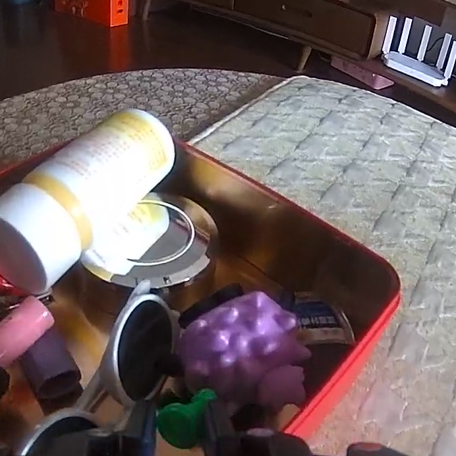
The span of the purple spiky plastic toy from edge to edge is 5.2 centimetres.
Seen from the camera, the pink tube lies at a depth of 20.1 centimetres.
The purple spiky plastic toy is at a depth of 18.2 centimetres.
